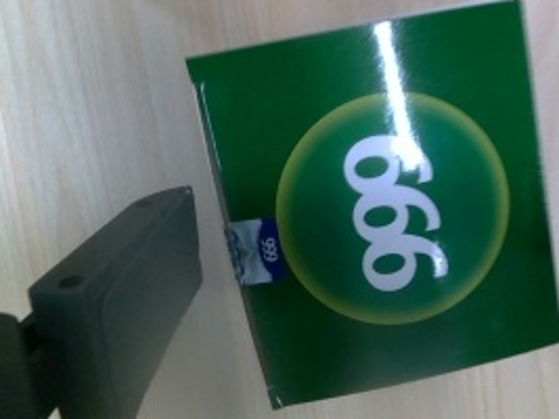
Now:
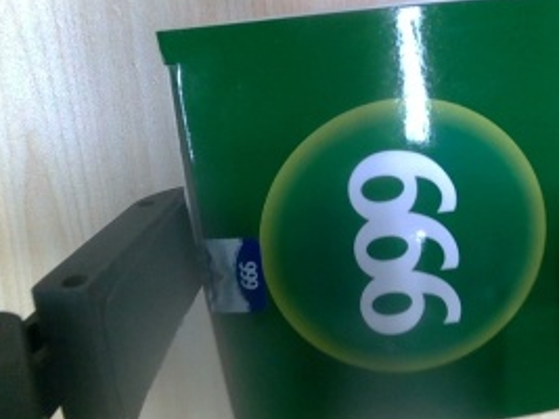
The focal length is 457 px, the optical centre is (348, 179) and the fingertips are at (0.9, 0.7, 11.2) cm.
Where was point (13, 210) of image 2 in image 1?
[47, 237]
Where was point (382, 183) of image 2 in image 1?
[370, 162]
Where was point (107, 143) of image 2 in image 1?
[129, 173]
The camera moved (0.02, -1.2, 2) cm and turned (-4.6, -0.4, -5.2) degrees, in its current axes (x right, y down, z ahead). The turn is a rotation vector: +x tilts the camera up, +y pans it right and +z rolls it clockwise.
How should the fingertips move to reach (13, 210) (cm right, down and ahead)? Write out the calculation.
Same point in image 1: (47, 237)
Lens distortion: small
Without the rotation = (47, 237) rotated by (4.6, 0.4, 5.2) degrees = (51, 173)
Parallax in x = 51 - 13 = 38 px
Pixels from centre = 51 - 348 = -297 px
Depth = (focal length × move right - pixels from centre × move ahead) / parallax = (457 × 0.02 - (-297) × 2) / 38 = (9.14 - (-594)) / 38 = 603.14 / 38 = 15.9 cm
Right of the camera = (x - centre x) × depth / focal length = (13 - 348) × 15.9 / 457 = -11.7 cm
Down from the camera = (y - centre y) × depth / focal length = (210 - 179) × 15.9 / 457 = 1.1 cm
Offset = (right, down, depth) - fingertips = (-11.7, 1.1, 15.9) - (0.9, 0.7, 11.2) = (-12.6, 0.4, 4.7) cm
Between the fingers? no
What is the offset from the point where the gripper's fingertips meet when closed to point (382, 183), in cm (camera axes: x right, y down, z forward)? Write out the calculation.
Same point in image 1: (370, 162)
Lens distortion: small
Without the rotation = (370, 162) rotated by (4.6, 0.4, 5.2) degrees = (376, 127)
Parallax in y = 127 - 183 = -56 px
Pixels from centre = 127 - 179 = -52 px
Depth = (focal length × move down - pixels from centre × move ahead) / parallax = (457 × (-1.2) - (-52) × 2) / (-56) = (-548.4 - (-104)) / (-56) = -444.4 / (-56) = 7.9 cm
Right of the camera = (x - centre x) × depth / focal length = (382 - 348) × 7.9 / 457 = 0.6 cm
Down from the camera = (y - centre y) × depth / focal length = (183 - 179) × 7.9 / 457 = 0.1 cm
Offset = (right, down, depth) - fingertips = (0.6, 0.1, 7.9) - (0.9, 0.7, 11.2) = (-0.3, -0.6, -3.3) cm
Between the fingers? maybe
